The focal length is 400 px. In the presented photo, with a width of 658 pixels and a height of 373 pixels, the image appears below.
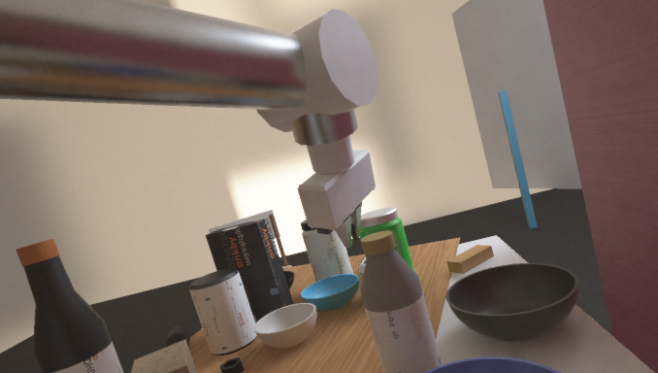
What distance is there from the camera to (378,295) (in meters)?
0.34

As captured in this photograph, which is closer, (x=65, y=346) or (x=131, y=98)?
(x=131, y=98)

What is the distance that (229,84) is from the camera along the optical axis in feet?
1.19

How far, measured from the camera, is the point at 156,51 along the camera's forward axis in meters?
0.31

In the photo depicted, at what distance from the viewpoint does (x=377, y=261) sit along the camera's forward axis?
35.4 centimetres

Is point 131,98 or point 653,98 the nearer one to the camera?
point 131,98

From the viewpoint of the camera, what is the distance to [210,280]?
1.911 ft

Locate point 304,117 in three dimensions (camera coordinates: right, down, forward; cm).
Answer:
(-2.8, -7.7, 45.7)

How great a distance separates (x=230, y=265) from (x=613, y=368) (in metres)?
0.53

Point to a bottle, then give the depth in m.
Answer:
(396, 313), 0.342 m

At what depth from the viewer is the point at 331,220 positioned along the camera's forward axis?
1.596 ft

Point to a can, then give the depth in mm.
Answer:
(223, 311), 570 mm

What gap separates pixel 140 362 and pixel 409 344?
34.9 centimetres

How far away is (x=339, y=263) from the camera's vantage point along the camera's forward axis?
70.9 centimetres

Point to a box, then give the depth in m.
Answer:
[252, 264], 0.649 m

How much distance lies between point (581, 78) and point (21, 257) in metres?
0.79

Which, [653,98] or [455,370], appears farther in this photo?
[653,98]

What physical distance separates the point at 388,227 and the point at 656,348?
0.48 m

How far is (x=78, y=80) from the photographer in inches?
11.21

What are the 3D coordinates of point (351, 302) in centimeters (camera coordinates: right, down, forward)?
(3.7, 18.8, 63.8)
